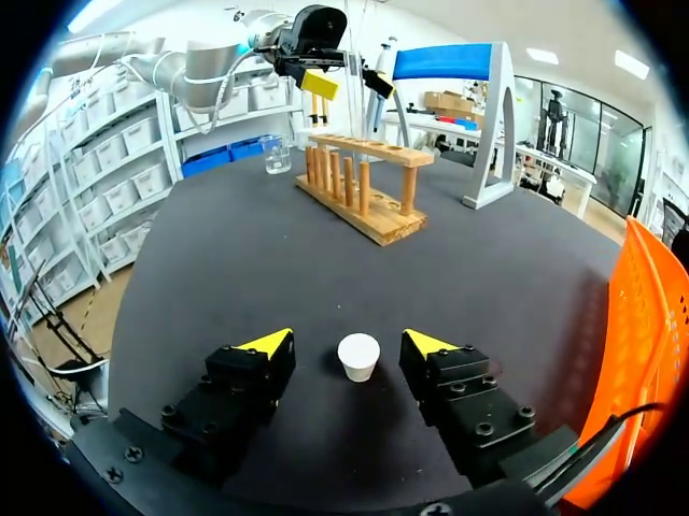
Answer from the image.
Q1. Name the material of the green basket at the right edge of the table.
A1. The basket is orange, and looks plastic.

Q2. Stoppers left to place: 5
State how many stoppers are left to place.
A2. 5 stoppers

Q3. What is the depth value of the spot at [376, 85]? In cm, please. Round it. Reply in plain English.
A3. Roughly 24 cm.

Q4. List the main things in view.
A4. Gripper jaws, small white tapered object, wooden rack, clear beaker, orange basket, robot arm, shelves with bins

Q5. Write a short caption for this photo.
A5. Robot gripper over a small white object in a lab

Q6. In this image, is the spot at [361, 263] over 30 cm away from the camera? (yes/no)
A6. No.

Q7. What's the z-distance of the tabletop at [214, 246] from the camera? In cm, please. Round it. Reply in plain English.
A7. I'd say 24 cm.

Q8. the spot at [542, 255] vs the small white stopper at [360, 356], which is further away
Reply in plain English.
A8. The spot at [542, 255] is further.

